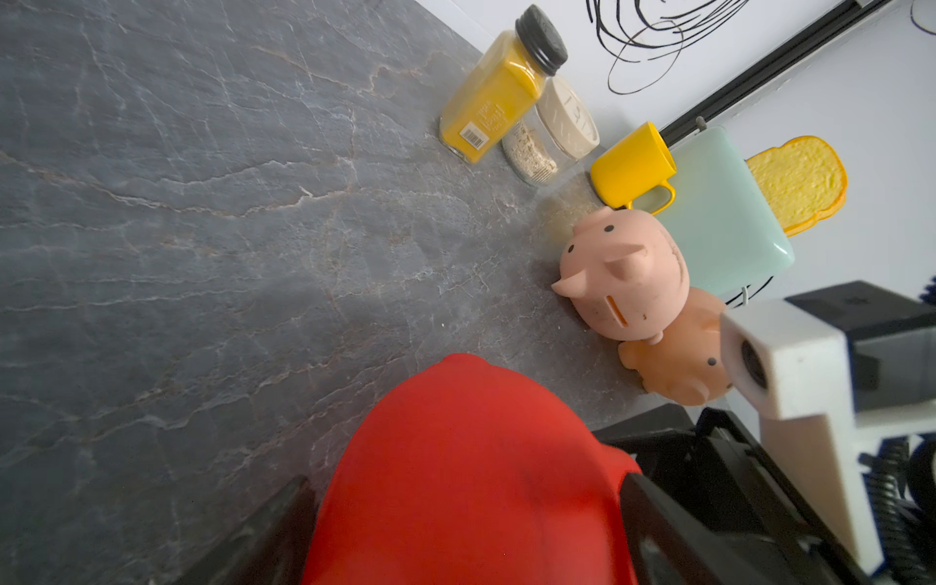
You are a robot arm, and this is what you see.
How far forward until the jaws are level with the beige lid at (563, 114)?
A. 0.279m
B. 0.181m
A
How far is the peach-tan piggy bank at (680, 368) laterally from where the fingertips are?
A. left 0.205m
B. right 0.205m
B
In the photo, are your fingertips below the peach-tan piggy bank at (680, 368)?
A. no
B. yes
B
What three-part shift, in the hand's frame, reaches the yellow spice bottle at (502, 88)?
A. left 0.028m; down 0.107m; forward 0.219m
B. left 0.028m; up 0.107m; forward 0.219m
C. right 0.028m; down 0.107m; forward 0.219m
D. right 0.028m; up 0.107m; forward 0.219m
D
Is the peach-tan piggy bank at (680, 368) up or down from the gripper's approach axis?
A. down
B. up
A
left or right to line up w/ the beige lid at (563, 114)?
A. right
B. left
A
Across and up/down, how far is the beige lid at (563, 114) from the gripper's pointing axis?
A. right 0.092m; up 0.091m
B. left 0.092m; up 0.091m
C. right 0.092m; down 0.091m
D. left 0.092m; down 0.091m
A
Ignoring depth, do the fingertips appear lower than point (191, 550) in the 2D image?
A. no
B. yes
A
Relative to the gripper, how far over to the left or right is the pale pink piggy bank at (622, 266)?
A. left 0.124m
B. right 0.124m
B
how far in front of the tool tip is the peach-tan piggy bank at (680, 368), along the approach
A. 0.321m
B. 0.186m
B
